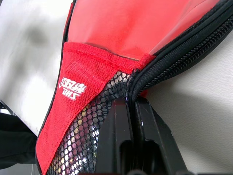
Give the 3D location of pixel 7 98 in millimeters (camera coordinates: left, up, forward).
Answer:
(235, -25, 310)

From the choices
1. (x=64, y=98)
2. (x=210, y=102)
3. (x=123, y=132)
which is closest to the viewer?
(x=123, y=132)

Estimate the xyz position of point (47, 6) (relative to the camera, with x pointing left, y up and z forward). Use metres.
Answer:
(0.138, 0.164, 0.289)

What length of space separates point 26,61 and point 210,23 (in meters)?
0.321

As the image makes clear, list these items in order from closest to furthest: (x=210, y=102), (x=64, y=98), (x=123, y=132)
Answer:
1. (x=123, y=132)
2. (x=210, y=102)
3. (x=64, y=98)

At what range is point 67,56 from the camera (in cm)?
13.7

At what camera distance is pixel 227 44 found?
0.092 metres

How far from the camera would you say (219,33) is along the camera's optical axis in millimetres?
72

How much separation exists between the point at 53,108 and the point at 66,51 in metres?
0.056

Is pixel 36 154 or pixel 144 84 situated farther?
pixel 36 154

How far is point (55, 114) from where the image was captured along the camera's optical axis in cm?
12.6

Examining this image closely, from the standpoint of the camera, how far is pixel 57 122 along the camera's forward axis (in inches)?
4.70

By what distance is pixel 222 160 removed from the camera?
0.084 meters

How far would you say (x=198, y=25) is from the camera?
0.070 m

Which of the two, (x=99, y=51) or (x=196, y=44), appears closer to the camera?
(x=196, y=44)

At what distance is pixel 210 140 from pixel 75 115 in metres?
0.090

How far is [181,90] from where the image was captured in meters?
0.103

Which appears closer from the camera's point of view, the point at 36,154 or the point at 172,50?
the point at 172,50

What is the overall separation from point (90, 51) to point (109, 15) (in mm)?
39

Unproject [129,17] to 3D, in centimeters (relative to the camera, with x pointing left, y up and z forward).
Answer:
(-1.2, 5.7, 11.7)

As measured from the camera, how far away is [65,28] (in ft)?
0.705

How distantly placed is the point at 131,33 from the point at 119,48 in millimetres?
15

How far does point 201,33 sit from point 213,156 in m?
0.073
